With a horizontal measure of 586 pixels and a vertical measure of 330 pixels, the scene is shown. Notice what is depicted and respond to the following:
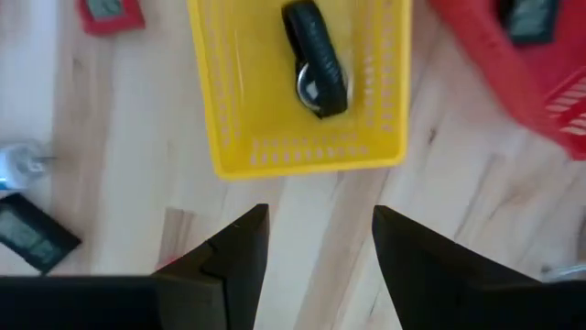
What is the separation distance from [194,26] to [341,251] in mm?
198

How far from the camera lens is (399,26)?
0.510ft

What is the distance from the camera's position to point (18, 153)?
20.1cm

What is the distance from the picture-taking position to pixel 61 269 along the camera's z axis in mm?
243

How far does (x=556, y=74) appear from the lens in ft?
0.709

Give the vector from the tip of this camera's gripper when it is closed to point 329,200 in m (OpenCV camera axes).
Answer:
(0.018, 0.008, 0.130)

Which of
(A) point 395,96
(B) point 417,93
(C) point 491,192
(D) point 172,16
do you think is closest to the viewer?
(A) point 395,96

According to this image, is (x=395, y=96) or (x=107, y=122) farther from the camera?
(x=107, y=122)

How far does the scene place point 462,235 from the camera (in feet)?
0.831

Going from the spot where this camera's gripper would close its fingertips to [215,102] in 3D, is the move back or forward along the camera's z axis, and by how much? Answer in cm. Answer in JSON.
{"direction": "forward", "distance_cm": 5.5}

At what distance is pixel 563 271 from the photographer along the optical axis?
26.8cm

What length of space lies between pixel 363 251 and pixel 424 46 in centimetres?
16.7

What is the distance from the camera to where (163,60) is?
8.06 inches

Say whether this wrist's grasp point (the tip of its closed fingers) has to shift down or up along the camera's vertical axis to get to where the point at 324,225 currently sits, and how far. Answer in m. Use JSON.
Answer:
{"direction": "down", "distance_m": 0.029}

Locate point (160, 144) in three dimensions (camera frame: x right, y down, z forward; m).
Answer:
(-0.098, -0.017, 0.220)

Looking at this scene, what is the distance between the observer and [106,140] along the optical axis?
21.7 cm

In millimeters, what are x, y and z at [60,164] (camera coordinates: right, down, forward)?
(-174, -2, 220)

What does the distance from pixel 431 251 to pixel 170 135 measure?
19.8 centimetres

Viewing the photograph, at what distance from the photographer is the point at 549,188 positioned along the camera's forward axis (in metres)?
0.246

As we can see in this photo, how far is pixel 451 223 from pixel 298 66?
0.181 m

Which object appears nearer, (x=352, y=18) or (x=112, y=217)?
(x=352, y=18)

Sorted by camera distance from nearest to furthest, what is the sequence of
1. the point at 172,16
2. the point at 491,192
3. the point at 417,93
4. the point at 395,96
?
the point at 395,96
the point at 172,16
the point at 417,93
the point at 491,192

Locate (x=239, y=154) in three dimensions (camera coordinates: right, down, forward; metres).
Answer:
(-0.034, -0.008, 0.187)

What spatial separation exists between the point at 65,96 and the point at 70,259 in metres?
0.132

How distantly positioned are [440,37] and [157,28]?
0.648ft

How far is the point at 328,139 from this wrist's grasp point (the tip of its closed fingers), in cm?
10.6
